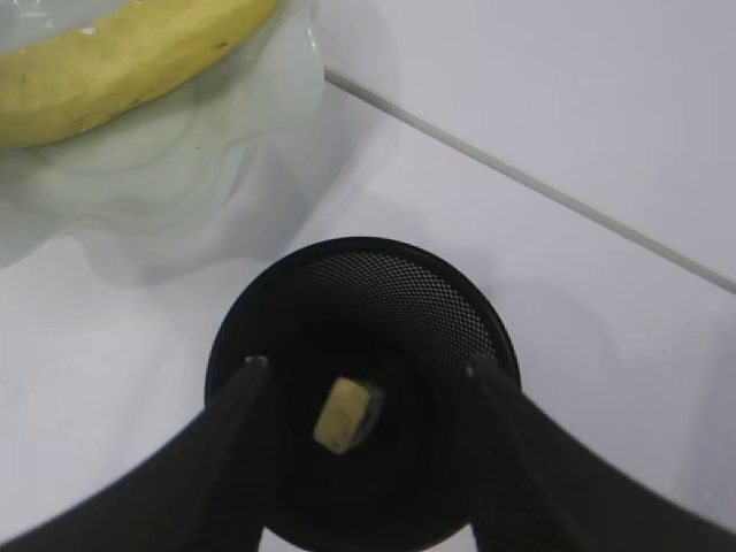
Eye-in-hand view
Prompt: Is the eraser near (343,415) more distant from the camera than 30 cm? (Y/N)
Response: N

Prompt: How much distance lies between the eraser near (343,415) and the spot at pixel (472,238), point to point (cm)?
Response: 11.4 cm

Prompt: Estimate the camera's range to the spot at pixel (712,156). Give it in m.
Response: 0.311 m

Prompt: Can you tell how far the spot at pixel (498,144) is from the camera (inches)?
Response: 11.9 in

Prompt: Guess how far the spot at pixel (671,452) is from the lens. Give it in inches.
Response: 10.0 in

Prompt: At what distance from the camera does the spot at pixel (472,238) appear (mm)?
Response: 281 mm

